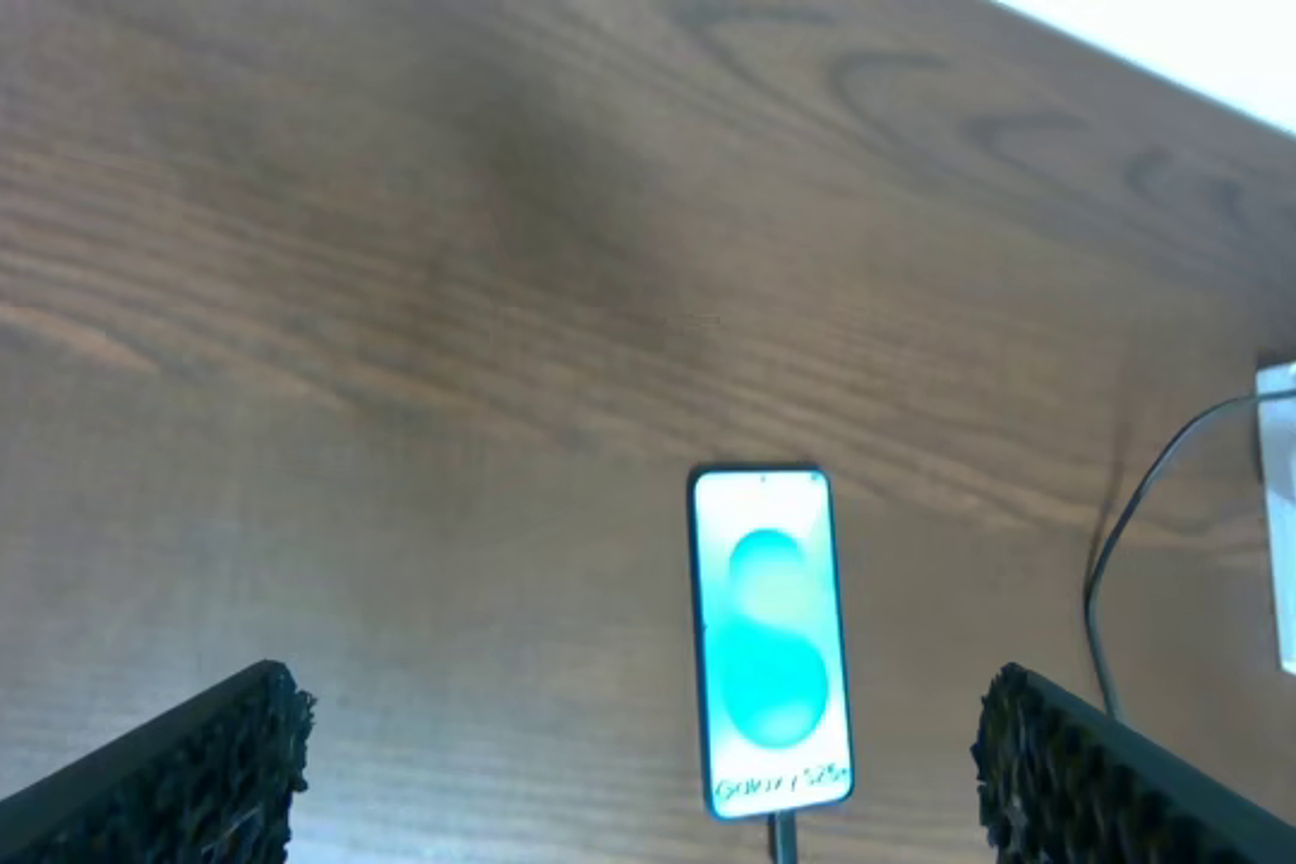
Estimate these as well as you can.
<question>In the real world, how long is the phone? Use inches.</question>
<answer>6.2</answer>
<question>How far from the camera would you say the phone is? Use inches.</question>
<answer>14.2</answer>
